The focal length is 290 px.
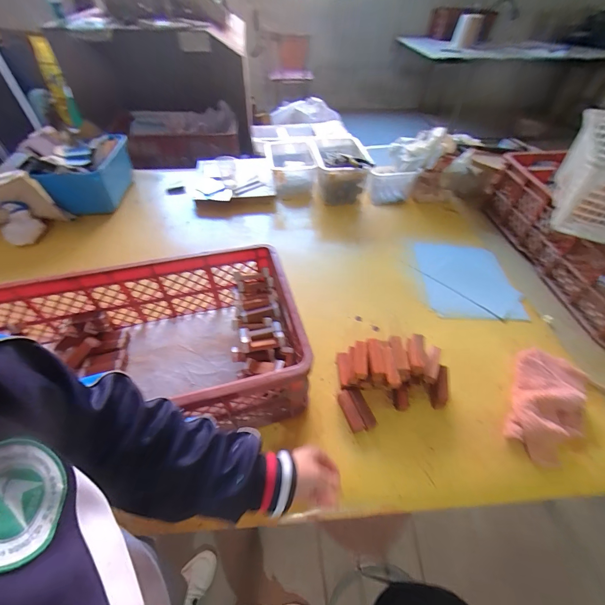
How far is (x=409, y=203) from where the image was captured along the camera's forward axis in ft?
3.465

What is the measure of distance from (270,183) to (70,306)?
0.720 metres

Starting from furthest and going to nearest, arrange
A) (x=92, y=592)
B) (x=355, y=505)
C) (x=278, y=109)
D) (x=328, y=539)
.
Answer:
(x=278, y=109)
(x=328, y=539)
(x=355, y=505)
(x=92, y=592)

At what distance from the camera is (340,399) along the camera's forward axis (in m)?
0.589

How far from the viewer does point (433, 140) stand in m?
1.006

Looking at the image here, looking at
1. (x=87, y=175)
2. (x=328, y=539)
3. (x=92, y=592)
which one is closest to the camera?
(x=92, y=592)

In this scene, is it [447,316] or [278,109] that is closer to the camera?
[447,316]

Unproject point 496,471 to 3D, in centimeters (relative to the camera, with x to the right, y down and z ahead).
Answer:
(34.3, 29.9, 51.8)

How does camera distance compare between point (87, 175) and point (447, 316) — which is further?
point (87, 175)

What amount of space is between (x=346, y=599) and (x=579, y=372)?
0.913 meters

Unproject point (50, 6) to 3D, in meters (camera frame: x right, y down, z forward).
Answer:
(-1.123, -1.316, 1.302)

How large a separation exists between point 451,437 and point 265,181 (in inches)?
37.34

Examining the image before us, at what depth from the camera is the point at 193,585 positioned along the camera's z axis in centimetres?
86.9

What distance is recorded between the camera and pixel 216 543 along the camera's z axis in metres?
0.952

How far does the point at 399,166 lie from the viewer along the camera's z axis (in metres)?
1.067

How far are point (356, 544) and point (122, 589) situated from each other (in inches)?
42.26

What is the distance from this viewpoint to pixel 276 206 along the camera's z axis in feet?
3.561

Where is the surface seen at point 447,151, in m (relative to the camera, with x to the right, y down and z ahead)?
(0.502, -0.521, 1.010)

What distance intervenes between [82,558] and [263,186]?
1.035 metres

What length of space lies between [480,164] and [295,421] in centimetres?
102.3

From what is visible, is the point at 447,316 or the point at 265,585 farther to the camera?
the point at 265,585

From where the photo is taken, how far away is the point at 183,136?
1.392 meters

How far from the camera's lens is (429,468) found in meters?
0.519
